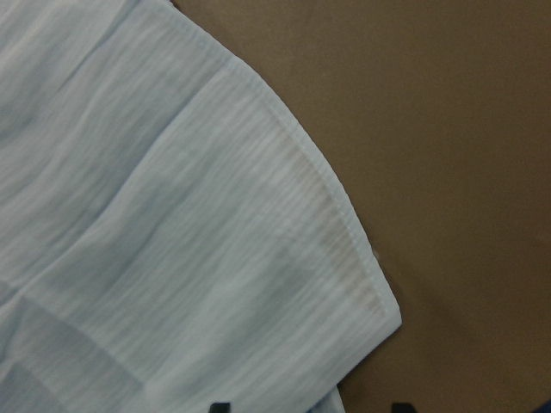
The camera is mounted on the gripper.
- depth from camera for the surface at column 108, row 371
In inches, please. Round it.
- Roughly 7in.
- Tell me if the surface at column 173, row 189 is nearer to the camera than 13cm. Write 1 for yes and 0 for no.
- 0
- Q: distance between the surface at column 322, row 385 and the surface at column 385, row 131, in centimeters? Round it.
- About 12cm.
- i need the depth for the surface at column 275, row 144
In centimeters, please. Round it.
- Depth: 19cm.
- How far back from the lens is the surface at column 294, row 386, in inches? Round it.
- It's 7in away.
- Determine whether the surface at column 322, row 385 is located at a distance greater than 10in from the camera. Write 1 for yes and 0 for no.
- 0
